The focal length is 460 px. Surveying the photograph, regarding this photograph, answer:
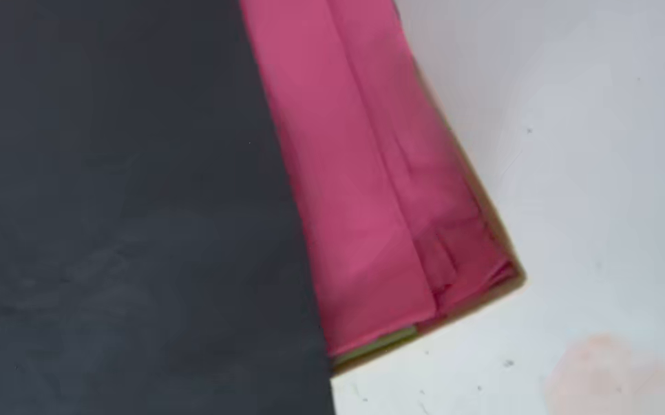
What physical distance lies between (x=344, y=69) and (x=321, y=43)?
0.033 feet

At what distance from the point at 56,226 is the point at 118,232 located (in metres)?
0.029

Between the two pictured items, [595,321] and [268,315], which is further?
[595,321]

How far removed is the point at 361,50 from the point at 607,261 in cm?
11.0

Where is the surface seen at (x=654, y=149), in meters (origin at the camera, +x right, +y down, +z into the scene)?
(0.100, -0.015, 0.183)

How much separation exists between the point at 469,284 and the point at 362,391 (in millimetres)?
81

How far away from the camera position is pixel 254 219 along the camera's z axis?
15.3 cm

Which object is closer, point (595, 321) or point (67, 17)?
point (67, 17)

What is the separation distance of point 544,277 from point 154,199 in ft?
0.469

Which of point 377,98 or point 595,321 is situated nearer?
point 377,98

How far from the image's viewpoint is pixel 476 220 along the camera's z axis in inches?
5.94

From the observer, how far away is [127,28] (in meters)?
0.154

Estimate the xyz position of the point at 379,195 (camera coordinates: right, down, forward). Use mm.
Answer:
(13, -2, 155)

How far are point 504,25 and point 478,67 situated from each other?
0.047 ft

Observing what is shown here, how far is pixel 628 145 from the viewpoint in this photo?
0.184 metres

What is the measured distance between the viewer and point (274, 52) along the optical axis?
5.97 inches

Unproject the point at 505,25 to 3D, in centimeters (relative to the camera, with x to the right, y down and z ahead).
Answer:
(5.5, -5.6, 18.8)

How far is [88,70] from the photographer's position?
15.8 cm

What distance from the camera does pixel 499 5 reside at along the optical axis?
0.617 ft

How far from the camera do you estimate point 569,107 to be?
18.6cm

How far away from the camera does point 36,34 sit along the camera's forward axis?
162mm
